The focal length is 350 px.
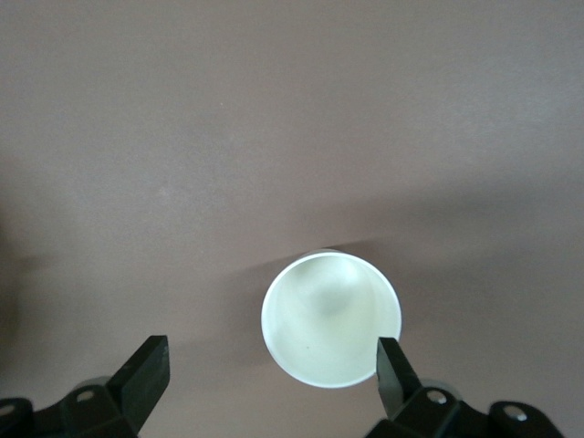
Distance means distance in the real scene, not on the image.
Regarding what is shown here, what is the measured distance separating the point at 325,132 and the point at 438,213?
0.11m

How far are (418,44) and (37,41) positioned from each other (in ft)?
0.95

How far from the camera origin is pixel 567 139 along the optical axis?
263 millimetres

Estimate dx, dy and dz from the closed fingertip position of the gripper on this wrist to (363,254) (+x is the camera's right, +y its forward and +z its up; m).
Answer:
(0.063, 0.109, 0.038)

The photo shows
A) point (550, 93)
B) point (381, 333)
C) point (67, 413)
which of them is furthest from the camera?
point (550, 93)

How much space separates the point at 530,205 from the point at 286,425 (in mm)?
259

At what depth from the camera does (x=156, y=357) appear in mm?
138

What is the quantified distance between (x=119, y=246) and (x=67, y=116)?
109 millimetres

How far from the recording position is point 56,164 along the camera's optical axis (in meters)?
0.28

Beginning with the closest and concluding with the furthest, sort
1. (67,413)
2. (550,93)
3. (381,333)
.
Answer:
(67,413) → (381,333) → (550,93)

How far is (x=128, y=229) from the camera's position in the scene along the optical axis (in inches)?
10.94

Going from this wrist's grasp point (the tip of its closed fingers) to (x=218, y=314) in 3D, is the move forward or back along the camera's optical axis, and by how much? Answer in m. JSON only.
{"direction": "forward", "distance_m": 0.116}

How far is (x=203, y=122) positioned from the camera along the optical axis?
0.27 m

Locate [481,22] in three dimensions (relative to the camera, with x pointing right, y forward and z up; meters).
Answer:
(0.138, 0.259, 0.148)

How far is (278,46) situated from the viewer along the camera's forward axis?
26.5 centimetres

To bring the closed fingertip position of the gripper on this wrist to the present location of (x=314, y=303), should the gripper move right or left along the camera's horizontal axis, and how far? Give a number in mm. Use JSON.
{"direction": "right", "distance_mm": 25}

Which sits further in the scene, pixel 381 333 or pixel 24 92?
pixel 24 92

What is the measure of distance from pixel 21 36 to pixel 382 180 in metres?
0.30

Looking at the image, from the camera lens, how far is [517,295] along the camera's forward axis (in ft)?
0.89

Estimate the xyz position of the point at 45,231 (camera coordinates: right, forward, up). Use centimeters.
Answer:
(-19.9, 28.0, -0.7)

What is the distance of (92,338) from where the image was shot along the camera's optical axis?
285 millimetres

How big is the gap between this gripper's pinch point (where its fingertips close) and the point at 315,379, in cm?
4.6

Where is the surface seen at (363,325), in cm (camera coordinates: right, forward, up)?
(4.8, 24.6, -7.1)

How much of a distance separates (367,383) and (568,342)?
0.16m

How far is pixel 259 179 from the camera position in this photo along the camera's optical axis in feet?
0.89

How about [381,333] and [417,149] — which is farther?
[417,149]

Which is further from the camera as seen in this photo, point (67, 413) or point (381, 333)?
point (381, 333)
